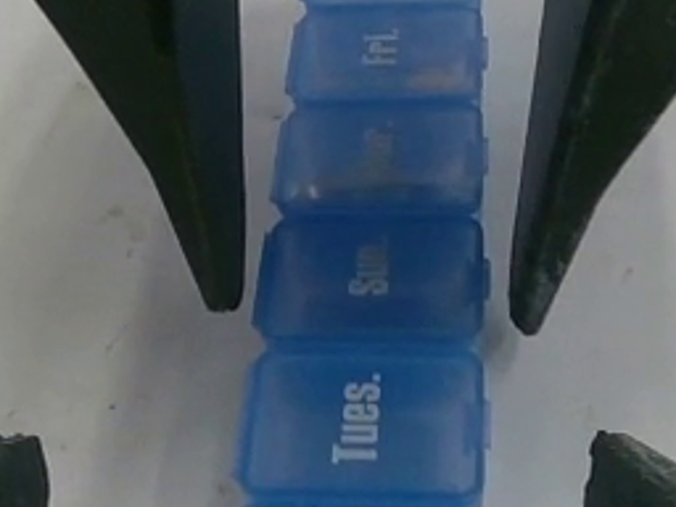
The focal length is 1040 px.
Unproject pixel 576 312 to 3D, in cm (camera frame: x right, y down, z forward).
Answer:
(4.6, 1.2, 19.9)

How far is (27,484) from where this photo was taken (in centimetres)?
14.3

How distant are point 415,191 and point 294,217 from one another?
0.075 feet

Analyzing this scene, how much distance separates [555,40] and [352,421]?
0.217 ft

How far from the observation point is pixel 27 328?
0.210 meters

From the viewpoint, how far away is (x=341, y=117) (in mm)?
206

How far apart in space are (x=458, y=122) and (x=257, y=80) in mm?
65

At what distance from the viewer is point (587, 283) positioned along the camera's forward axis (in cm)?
20.3

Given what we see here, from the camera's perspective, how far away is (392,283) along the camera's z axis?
18.0 centimetres

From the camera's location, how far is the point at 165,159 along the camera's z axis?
0.512 ft

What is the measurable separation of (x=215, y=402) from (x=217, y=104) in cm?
5.9

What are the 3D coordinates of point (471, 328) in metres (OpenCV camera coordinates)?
(0.022, 0.013, 0.173)

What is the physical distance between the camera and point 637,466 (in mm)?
128

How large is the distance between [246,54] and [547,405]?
117 millimetres

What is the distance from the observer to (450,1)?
222mm

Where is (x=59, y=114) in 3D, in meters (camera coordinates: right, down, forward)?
(-0.067, -0.033, 0.248)

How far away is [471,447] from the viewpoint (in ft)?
0.520
